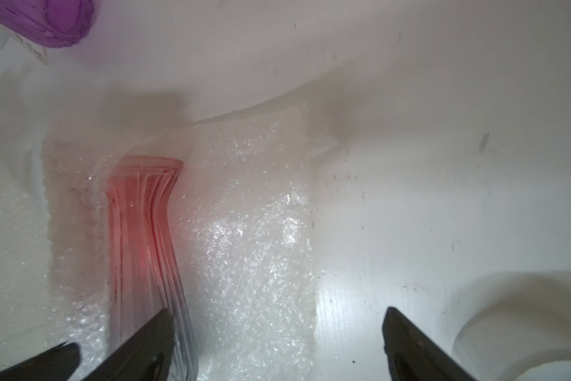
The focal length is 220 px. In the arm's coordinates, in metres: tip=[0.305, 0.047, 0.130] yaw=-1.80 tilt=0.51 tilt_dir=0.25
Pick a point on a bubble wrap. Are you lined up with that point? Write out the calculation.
Bubble wrap: pixel (239, 208)
Going straight down, the gripper lands at: (304, 253)
Gap right in the picture ≈ -0.064 m
Gap up in the picture ≈ 0.037 m
Picture right, in the arm's axes = (cos(yaw), sin(yaw)) = (cos(-1.80), sin(-1.80)) = (-0.227, -0.974)
Picture up, in the arm's axes = (-sin(yaw), cos(yaw)) = (0.974, -0.227)
Move = gap right · picture right + gap up · picture up = -0.064 · (-0.227, -0.974) + 0.037 · (0.974, -0.227) = (0.051, 0.054) m
Target = tip + move = (0.305, 0.047) + (0.051, 0.054) = (0.356, 0.101) m
Distance to move = √(0.051² + 0.054²) = 0.074 m
Lined up (within 0.02 m)? 0.074 ≥ 0.02, so no
